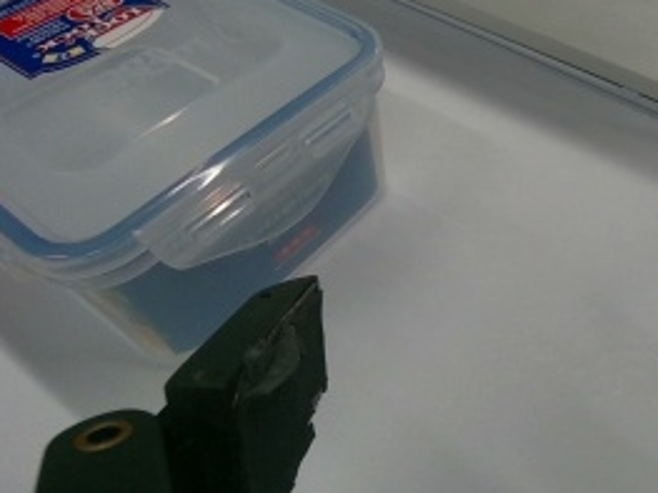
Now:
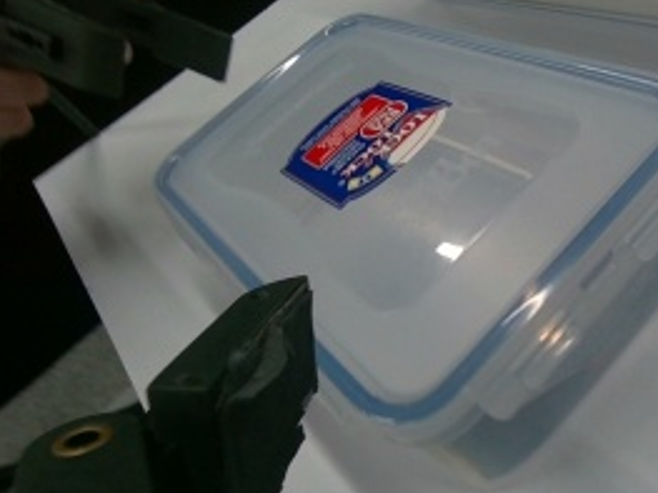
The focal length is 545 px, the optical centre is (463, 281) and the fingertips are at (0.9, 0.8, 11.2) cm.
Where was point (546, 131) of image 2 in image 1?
[245, 46]
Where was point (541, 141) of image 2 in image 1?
[238, 54]
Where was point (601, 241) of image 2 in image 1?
[276, 133]
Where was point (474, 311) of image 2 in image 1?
[151, 177]
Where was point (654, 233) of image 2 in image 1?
[326, 136]
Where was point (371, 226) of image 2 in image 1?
[62, 98]
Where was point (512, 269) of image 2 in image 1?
[191, 150]
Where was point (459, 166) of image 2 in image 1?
[164, 59]
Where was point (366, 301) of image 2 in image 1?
[44, 162]
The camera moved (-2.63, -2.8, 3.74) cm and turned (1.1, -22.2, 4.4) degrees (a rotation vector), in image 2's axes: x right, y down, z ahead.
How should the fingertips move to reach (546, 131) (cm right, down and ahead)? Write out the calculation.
Same point in image 1: (245, 46)
Lens distortion: small
Corrected for the turn = (245, 46) rotated by (-1.1, 22.2, -4.4) degrees = (452, 84)
Parallax in x = 452 - 546 = -94 px
Pixels from centre = 452 - 463 = -11 px
Depth = (focal length * move right - pixels from centre * move ahead) / parallax = (545 * (-2.63) - (-11) * 3.74) / (-94) = (-1433.35 - (-41.14)) / (-94) = -1392.21 / (-94) = 14.8 cm
Right of the camera = (x - centre x) * depth / focal length = (546 - 463) * 14.8 / 545 = 2.3 cm
Down from the camera = (y - centre y) * depth / focal length = (131 - 281) * 14.8 / 545 = -4.1 cm
Offset = (right, down, depth) - fingertips = (2.3, -4.1, 14.8) - (0.9, 0.8, 11.2) = (1.4, -4.9, 3.6) cm
Between the fingers? no
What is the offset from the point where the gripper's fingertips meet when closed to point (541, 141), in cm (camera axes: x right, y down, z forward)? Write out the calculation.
Same point in image 1: (238, 54)
Lens distortion: small
Corrected for the turn = (238, 54) rotated by (-1.1, 22.2, -4.4) degrees = (447, 92)
Parallax in x = 447 - 541 = -94 px
Pixels from centre = 447 - 463 = -16 px
Depth = (focal length * move right - pixels from centre * move ahead) / parallax = (545 * (-2.63) - (-16) * 3.74) / (-94) = (-1433.35 - (-59.84)) / (-94) = -1373.51 / (-94) = 14.6 cm
Right of the camera = (x - centre x) * depth / focal length = (541 - 463) * 14.6 / 545 = 2.1 cm
Down from the camera = (y - centre y) * depth / focal length = (141 - 281) * 14.6 / 545 = -3.8 cm
Offset = (right, down, depth) - fingertips = (2.1, -3.8, 14.6) - (0.9, 0.8, 11.2) = (1.2, -4.6, 3.4) cm
Between the fingers? no
